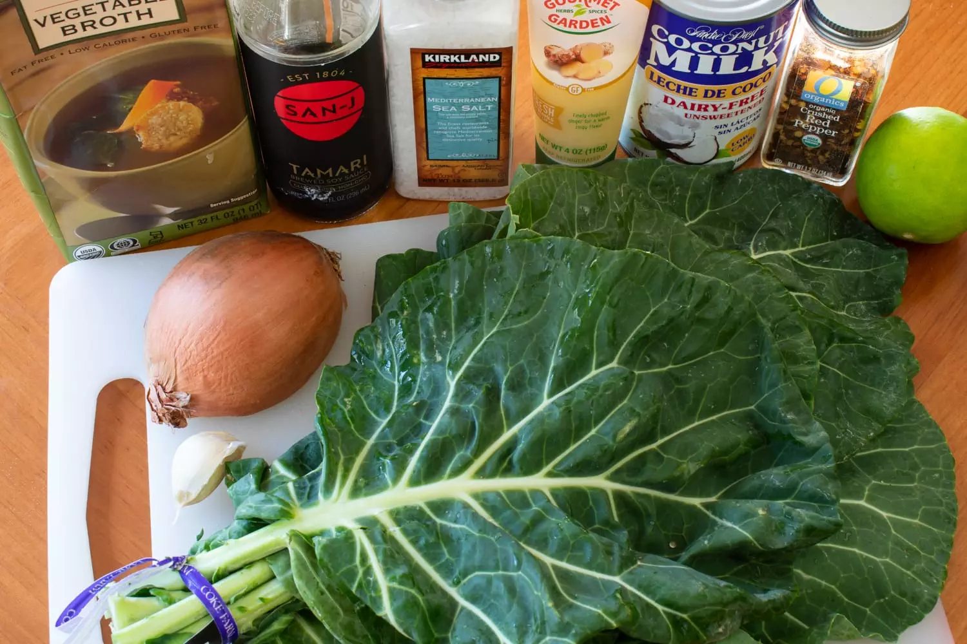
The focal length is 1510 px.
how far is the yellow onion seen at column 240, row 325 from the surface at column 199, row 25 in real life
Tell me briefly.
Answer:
Somewhere around 11.9 cm.
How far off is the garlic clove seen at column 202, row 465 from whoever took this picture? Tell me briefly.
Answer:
The camera is 59.3 cm from the garlic clove seen at column 202, row 465.
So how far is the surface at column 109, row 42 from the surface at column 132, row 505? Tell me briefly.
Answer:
18.7 cm or so.
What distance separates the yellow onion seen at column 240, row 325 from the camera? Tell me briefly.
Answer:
I'd estimate 59.5 cm.
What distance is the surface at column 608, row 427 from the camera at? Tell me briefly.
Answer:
Its depth is about 54.6 cm.
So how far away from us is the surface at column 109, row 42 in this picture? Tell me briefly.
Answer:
Estimated at 58.3 cm.
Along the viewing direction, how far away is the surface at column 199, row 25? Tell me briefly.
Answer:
Roughly 59.2 cm from the viewpoint.
